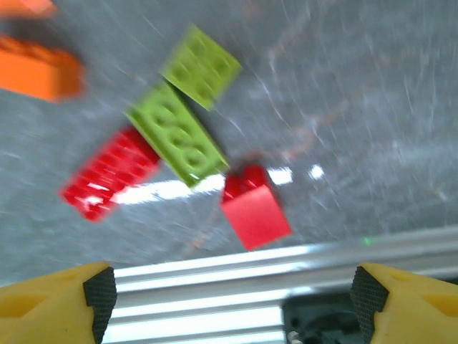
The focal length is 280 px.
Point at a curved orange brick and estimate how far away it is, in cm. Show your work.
Pixel: (36, 71)
Edge pixels: (33, 96), (45, 48)
Size in pixels = sqrt((45 - 33)^2 + (96 - 48)^2) = 49 px
Real size ≈ 2.6 cm
Distance = focal length * real size / size in pixels = 280 * 2.6 / 49 = 14.9 cm
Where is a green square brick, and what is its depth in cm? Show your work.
Pixel: (201, 68)
Edge pixels: (177, 50), (226, 88)
Size in pixels = sqrt((226 - 177)^2 + (88 - 50)^2) = 62 px
Real size ≈ 3.3 cm
Distance = focal length * real size / size in pixels = 280 * 3.3 / 62 = 14.9 cm
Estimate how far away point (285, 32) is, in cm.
16.3
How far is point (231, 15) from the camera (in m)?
0.16
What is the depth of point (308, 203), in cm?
20.2
